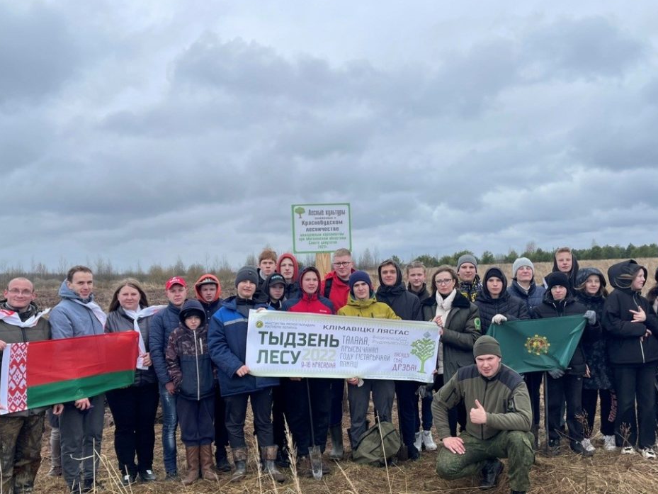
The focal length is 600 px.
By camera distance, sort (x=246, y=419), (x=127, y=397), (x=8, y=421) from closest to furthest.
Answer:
1. (x=8, y=421)
2. (x=127, y=397)
3. (x=246, y=419)

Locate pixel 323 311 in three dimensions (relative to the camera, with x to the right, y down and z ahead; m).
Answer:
(-0.07, 0.81, 7.50)

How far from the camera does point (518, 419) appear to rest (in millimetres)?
5865

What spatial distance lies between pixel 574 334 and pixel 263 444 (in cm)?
410

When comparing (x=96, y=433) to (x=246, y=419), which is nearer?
(x=96, y=433)

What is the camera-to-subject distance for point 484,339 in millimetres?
6193

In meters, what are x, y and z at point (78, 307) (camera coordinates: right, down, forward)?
(-2.82, 0.69, 6.87)

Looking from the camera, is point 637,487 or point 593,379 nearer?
point 637,487

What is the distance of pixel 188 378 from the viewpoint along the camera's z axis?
6.97m

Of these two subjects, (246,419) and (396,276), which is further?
(246,419)

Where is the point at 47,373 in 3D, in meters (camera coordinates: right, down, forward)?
(-2.91, 1.31, 6.26)

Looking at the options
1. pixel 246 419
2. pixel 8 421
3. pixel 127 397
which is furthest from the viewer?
pixel 246 419

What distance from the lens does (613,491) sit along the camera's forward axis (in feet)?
20.3

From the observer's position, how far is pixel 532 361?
7603 millimetres

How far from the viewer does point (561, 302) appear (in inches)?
302

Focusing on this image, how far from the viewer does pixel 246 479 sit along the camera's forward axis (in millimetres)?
7020

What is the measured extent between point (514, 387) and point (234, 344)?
3.20 meters

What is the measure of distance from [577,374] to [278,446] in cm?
395

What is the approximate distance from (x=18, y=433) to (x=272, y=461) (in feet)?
8.92

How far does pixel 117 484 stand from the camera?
5.87m

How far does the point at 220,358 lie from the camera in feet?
22.7

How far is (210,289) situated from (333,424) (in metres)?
2.44

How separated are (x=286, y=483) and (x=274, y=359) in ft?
4.70
